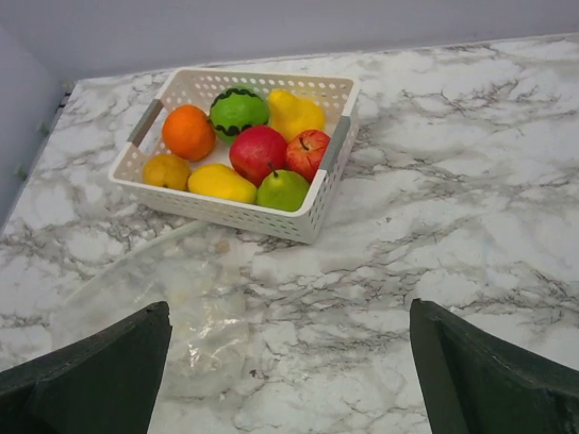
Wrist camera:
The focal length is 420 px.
If I add a logo on one half, which half makes it overlap the part of the white slotted plastic basket at x=194, y=85, left or right?
(1) left (2) right
=> 1
After a quarter turn to the right, which edge would the white slotted plastic basket at x=194, y=85 be closer to, the bottom or top?
(1) top (2) bottom
=> 1
